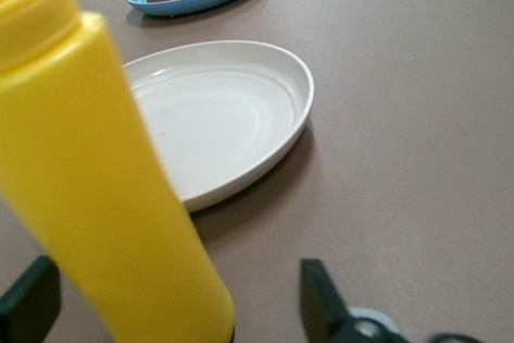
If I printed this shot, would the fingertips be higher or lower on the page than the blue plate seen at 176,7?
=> lower
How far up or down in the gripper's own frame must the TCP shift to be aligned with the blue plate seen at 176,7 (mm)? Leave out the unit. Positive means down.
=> -149
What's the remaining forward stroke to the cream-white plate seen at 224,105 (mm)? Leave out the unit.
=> 150
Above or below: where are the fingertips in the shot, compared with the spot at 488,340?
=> above
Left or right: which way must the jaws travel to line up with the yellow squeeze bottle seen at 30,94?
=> left
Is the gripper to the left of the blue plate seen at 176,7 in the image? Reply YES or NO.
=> NO
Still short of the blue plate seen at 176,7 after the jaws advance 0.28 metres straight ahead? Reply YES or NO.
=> YES
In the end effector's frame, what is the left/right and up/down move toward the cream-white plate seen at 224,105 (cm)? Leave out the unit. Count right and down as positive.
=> [2.2, -5.0]
